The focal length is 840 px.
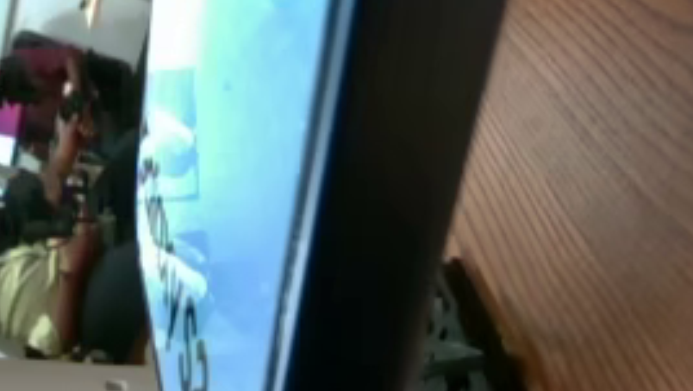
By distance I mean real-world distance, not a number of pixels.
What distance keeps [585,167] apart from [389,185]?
45.1 cm

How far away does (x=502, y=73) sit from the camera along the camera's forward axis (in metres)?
0.566

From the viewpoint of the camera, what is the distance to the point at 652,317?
16.32 inches

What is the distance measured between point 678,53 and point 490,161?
146mm

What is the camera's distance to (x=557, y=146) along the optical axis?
1.649 ft

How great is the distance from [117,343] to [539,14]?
1.335 meters

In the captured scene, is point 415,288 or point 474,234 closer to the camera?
point 415,288

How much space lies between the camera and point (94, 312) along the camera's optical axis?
1.686 metres

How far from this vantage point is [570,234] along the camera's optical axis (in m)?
0.476

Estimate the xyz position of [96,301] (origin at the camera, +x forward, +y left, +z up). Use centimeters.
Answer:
(168.5, 51.9, -22.0)

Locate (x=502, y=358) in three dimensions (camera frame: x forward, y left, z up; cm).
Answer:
(49.7, -8.7, -9.3)

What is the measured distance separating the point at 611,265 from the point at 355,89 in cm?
42.5

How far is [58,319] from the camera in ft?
5.521

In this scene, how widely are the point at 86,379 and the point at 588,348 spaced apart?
0.823 ft

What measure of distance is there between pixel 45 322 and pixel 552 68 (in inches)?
56.27

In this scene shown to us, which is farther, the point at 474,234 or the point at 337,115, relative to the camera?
the point at 474,234

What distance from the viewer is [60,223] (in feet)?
5.606

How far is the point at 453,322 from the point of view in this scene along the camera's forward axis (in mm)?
518

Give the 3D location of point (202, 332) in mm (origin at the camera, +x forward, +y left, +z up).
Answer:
(64, 11, -11)

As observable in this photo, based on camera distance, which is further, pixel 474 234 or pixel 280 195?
pixel 474 234

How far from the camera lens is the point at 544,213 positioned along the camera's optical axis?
0.499 meters
